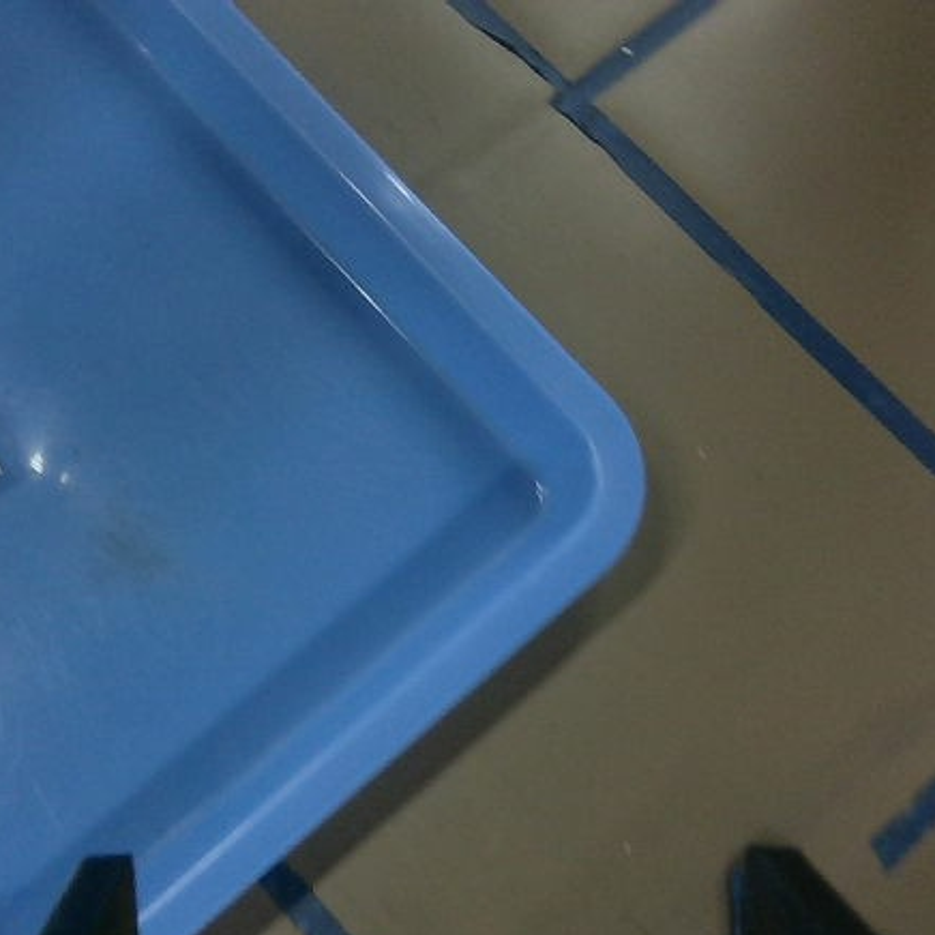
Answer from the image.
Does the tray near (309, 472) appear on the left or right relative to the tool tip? Left
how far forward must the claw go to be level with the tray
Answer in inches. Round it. 6 inches
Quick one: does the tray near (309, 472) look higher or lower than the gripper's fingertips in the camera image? Higher
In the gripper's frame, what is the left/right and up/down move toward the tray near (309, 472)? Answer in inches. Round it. Left: 1 inch, up: 2 inches
